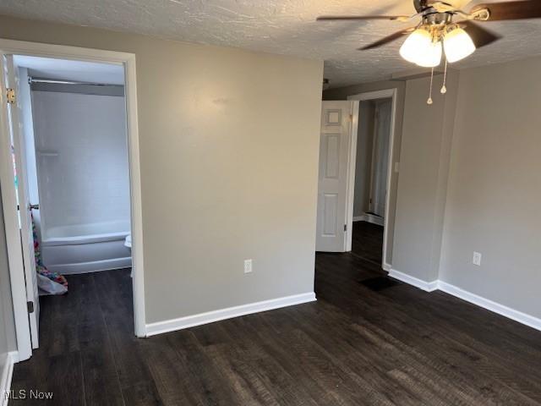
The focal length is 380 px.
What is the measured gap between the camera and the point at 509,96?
10.3 feet

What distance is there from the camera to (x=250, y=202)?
3086 mm

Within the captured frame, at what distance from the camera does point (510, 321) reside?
125 inches

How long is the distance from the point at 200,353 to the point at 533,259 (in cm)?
273

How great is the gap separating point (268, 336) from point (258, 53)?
218cm

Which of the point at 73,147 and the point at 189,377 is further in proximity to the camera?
the point at 73,147

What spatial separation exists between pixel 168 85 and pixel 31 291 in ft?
5.59

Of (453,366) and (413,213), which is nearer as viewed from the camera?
(453,366)

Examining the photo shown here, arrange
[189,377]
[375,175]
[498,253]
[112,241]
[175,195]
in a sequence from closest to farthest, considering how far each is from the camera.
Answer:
[189,377], [175,195], [498,253], [112,241], [375,175]

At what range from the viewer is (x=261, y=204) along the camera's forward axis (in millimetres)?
3135

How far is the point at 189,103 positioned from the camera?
8.95ft

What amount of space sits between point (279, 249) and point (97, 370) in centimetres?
162

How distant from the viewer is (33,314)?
260cm

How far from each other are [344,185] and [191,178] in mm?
2568

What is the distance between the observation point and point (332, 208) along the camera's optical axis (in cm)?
494

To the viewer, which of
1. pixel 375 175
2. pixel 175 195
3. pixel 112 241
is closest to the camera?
pixel 175 195

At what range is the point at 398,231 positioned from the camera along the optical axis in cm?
407

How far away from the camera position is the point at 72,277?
3973 millimetres

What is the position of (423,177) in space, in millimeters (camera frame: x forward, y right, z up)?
(3734, 1527, 257)

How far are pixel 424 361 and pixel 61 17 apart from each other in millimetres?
3155

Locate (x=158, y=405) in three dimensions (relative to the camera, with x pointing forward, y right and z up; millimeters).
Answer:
(2111, -630, -1139)

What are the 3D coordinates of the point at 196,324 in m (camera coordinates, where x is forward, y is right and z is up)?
(3.02, -0.60, -0.98)

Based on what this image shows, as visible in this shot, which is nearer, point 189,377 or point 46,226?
point 189,377
